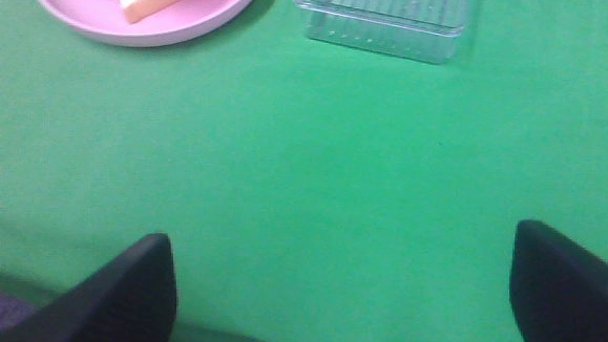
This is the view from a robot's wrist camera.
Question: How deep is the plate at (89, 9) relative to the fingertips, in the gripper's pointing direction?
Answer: 35.5 centimeters.

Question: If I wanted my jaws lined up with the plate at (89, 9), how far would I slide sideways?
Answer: 20.0 centimeters left.

